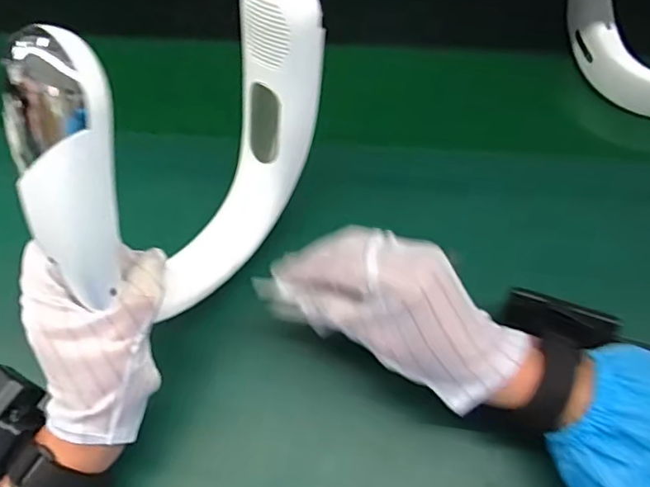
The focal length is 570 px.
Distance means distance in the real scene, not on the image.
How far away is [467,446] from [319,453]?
10.1 cm

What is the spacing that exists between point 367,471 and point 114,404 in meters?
0.172

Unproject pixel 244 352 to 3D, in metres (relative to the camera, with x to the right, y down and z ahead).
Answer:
(-0.060, 0.081, 0.419)

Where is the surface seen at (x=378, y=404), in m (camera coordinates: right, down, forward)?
(0.037, 0.111, 0.390)

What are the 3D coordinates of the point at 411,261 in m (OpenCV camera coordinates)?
(0.048, 0.010, 0.316)

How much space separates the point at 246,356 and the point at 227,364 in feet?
0.050

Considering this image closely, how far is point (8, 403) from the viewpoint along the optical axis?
1.060ft

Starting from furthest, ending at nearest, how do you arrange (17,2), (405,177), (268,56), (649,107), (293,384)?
(17,2) > (405,177) > (649,107) > (293,384) > (268,56)

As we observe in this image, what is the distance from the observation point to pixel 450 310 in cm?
31.9

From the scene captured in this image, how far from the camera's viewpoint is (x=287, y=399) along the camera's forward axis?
407mm

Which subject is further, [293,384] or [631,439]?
[293,384]

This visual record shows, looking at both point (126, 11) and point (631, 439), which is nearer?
point (631, 439)

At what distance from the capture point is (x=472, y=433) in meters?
0.381

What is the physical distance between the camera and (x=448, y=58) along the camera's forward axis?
64.0cm

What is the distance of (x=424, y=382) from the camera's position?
33.0 cm

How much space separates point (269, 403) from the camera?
0.409 meters

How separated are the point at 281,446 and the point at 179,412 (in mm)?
78

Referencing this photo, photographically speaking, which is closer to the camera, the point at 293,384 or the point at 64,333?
the point at 64,333

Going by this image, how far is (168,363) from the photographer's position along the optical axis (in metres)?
0.414

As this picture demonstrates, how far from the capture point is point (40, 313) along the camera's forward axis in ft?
1.020

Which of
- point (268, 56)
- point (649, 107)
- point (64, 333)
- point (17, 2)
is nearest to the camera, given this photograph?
point (64, 333)

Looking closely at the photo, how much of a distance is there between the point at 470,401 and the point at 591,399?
0.217 feet

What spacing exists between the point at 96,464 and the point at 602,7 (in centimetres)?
56.0
